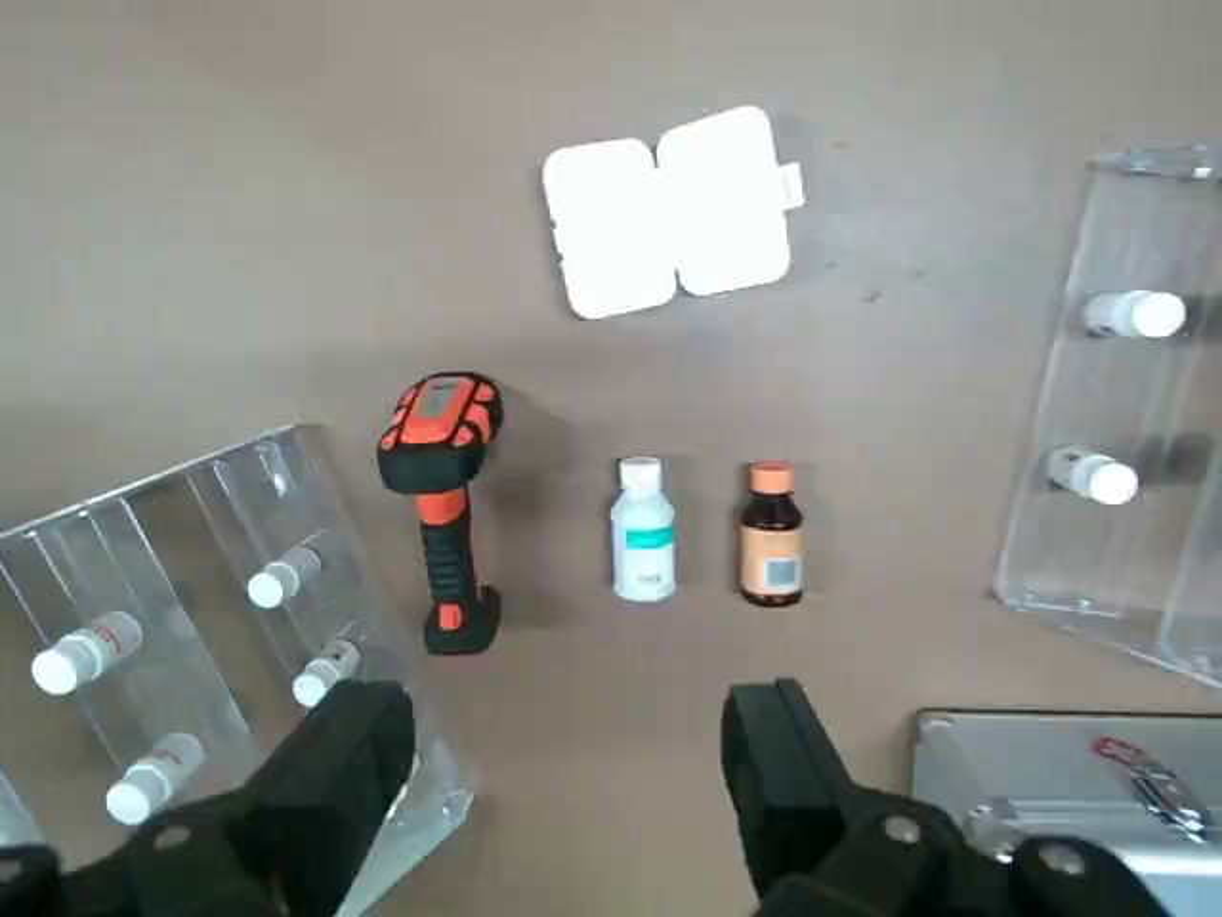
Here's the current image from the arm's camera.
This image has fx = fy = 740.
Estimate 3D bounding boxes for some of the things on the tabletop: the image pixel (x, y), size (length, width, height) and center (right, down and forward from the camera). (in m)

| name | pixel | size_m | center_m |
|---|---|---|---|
| orange black power drill | [440, 434] | [0.185, 0.065, 0.106] | [-0.105, 0.037, 0.515] |
| brown medicine bottle | [770, 520] | [0.097, 0.040, 0.042] | [0.114, 0.051, 0.532] |

